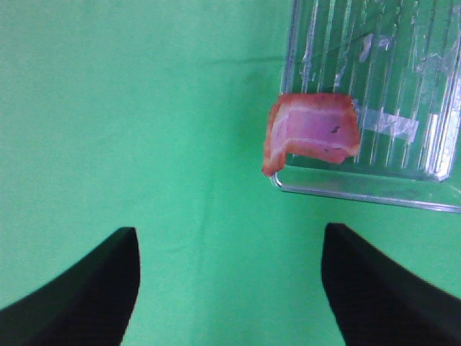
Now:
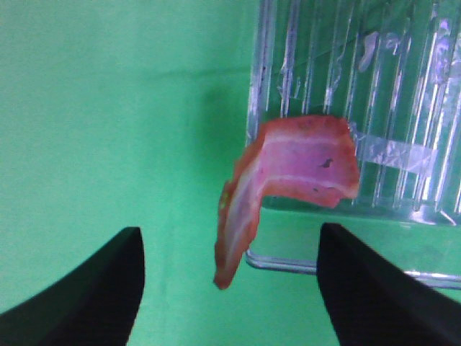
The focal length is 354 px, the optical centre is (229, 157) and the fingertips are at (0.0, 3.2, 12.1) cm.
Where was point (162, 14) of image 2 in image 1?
[218, 18]
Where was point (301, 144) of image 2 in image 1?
[316, 114]
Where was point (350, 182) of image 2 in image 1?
[352, 144]
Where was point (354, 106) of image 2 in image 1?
[356, 87]
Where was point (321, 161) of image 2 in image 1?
[331, 128]
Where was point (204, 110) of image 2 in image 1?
[244, 88]
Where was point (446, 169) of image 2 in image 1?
[425, 137]
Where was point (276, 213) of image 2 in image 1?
[295, 167]
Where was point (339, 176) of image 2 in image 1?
[344, 139]
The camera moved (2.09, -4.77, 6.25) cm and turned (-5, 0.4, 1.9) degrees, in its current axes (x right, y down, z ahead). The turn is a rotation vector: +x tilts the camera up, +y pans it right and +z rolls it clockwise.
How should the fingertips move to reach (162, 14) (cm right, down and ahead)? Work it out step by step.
Match in image 1: (218, 18)
Lens distortion: small
Without the rotation = (218, 18) rotated by (5, -0.4, -1.9) degrees = (210, -19)
Shift in x = 210 - 162 = 48 px
Pixels from centre = 210 - 229 = -19 px
Depth = (focal length * move right - pixels from centre * move ahead) / shift = (354 * 2.09 - (-19) * 6.25) / 48 = (739.86 - (-118.75)) / 48 = 858.61 / 48 = 17.9 cm
Right of the camera ~ -3.3 cm
Down from the camera ~ -7.1 cm
From the fingertips = (right, down, depth) - fingertips = (-3.3, -7.1, 17.9) - (0.0, 3.2, 12.1) = (-3.3, -10.3, 5.8) cm
Between the fingers? no
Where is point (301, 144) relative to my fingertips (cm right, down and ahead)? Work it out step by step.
Match in image 1: (316, 114)
Lens distortion: small
Without the rotation = (316, 114) rotated by (5, -0.4, -1.9) degrees = (313, 79)
Shift in y = 79 - 144 = -65 px
Pixels from centre = 79 - 157 = -78 px
Depth = (focal length * move down - pixels from centre * move ahead) / shift = (354 * (-4.77) - (-78) * 6.25) / (-65) = (-1688.58 - (-487.5)) / (-65) = -1201.08 / (-65) = 18.5 cm
Right of the camera = (x - centre x) * depth / focal length = (301 - 229) * 18.5 / 354 = 3.8 cm
Down from the camera = (y - centre y) * depth / focal length = (144 - 157) * 18.5 / 354 = -0.7 cm
From the fingertips = (right, down, depth) - fingertips = (3.8, -0.7, 18.5) - (0.0, 3.2, 12.1) = (3.8, -3.9, 6.4) cm
Between the fingers? no
